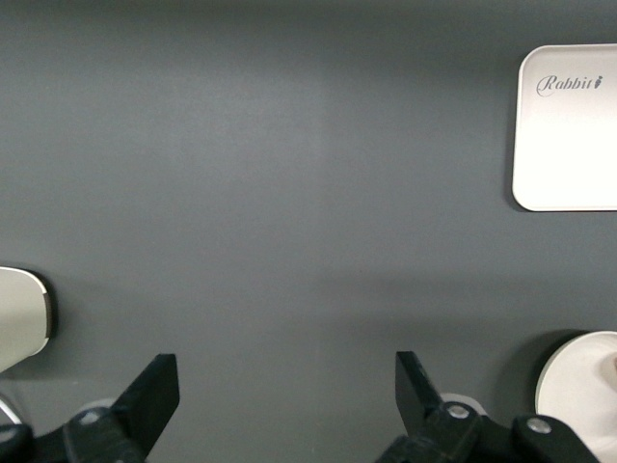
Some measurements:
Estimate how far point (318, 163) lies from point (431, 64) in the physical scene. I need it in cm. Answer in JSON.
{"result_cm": 20.6}
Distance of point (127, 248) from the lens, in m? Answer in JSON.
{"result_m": 0.556}
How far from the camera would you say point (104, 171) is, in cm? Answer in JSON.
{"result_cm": 54.1}
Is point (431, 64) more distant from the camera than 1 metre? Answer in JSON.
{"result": false}
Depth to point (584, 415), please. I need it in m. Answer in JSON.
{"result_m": 0.568}
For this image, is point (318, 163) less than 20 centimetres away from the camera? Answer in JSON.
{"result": false}
